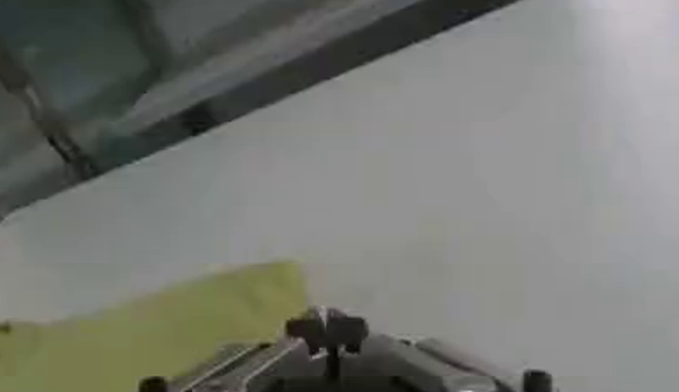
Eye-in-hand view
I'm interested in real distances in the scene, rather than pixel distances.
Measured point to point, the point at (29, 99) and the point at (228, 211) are 86 cm apart.
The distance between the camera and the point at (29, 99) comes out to 110 cm.
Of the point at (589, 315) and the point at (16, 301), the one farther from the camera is the point at (16, 301).
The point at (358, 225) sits 34 cm from the camera.
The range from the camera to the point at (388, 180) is 37 cm.
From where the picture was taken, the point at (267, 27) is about 122 cm away.
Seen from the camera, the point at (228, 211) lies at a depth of 45 cm.
